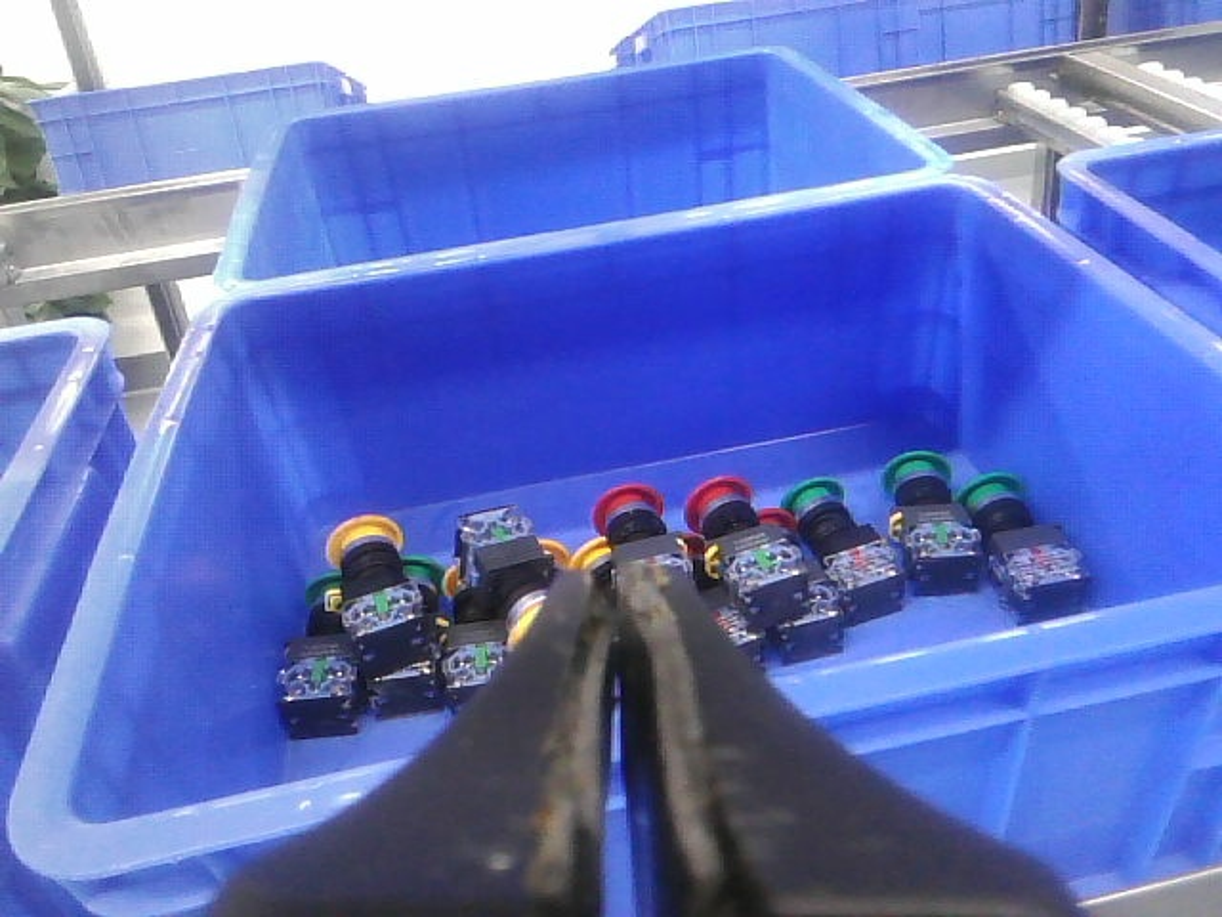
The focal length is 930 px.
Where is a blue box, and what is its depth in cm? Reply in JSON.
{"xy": [430, 176], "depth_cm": 79.3}
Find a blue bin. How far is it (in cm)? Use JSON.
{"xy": [65, 434], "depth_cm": 40.7}
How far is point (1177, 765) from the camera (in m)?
0.304
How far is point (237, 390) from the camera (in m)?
0.474
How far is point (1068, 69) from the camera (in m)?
1.192
